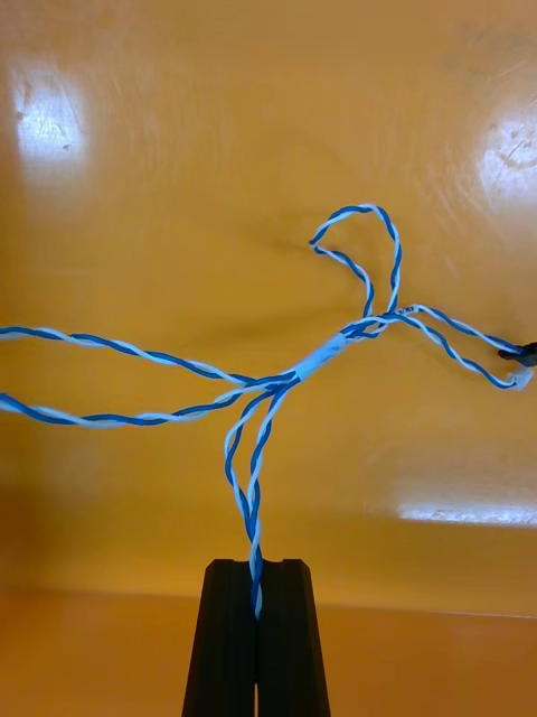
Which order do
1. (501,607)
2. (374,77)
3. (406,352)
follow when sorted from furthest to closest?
(501,607), (406,352), (374,77)

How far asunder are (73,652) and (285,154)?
18.8cm

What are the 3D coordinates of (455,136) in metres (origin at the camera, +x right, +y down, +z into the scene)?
(0.057, -0.064, 0.127)

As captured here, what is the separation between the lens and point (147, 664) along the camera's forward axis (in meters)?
0.16

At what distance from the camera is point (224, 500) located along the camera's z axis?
0.550 feet

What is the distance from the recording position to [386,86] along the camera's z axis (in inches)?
4.83

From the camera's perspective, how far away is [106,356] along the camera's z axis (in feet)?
0.49

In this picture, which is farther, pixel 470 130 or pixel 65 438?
pixel 65 438

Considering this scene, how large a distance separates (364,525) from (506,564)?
0.06m

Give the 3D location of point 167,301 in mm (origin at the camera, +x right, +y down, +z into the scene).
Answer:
(-30, -18, 143)

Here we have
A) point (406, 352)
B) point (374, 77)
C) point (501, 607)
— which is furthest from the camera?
point (501, 607)

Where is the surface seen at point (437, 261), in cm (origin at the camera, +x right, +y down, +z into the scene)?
(5.6, -3.0, 13.8)

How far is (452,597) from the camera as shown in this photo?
183 mm

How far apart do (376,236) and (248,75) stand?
0.06m

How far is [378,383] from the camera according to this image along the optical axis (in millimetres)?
152

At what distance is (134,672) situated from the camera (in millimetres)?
157

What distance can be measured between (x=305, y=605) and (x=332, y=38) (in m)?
0.14

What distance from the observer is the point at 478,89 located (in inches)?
4.83

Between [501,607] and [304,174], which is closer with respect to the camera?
[304,174]

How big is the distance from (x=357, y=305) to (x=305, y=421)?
4.5 centimetres

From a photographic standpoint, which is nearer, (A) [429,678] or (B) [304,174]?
(B) [304,174]

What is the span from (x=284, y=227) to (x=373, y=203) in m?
0.03

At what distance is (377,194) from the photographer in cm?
13.2
